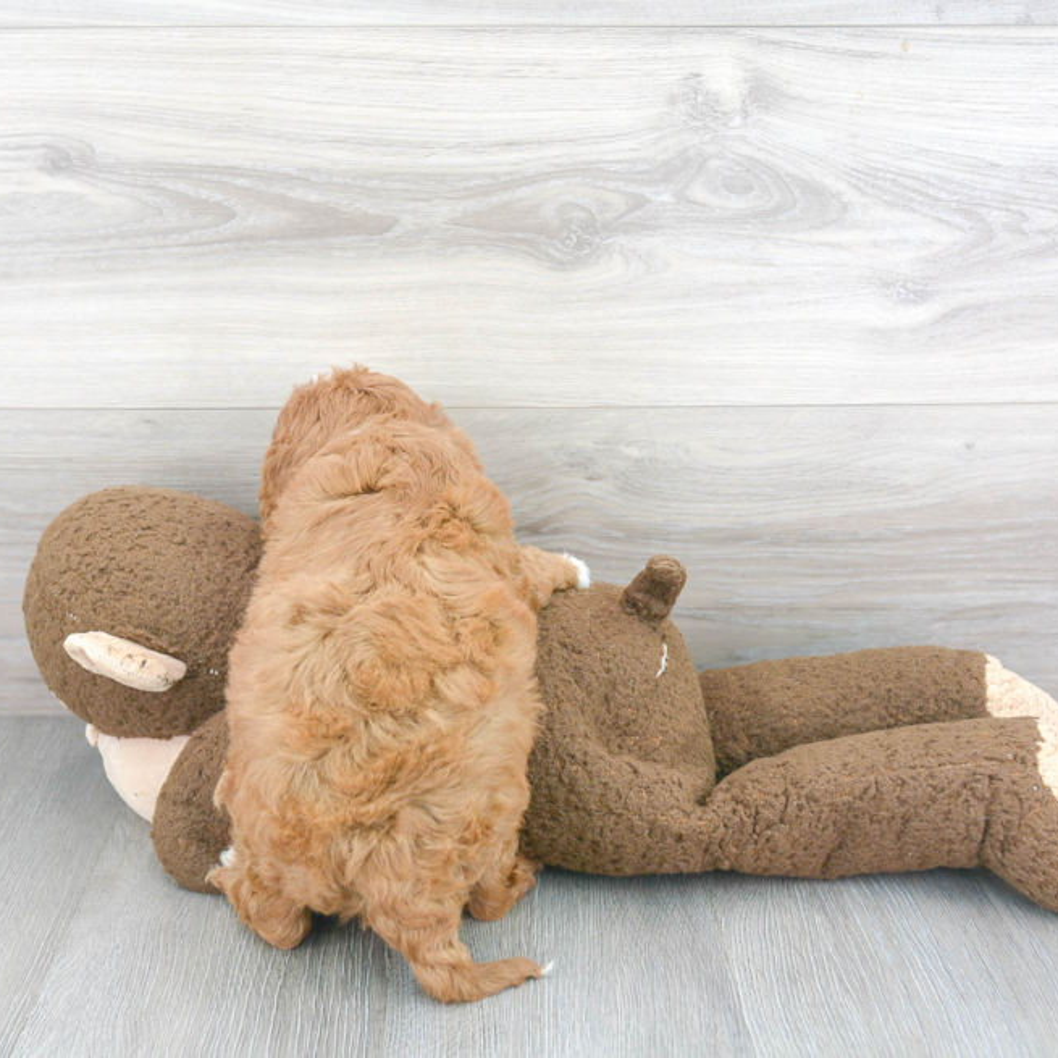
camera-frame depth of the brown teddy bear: 681 millimeters
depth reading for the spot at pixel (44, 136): 750 millimeters
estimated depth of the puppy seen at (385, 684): 566 millimeters
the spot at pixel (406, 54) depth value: 732 millimeters
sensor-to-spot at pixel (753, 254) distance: 756 millimeters
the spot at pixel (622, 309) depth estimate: 762 millimeters
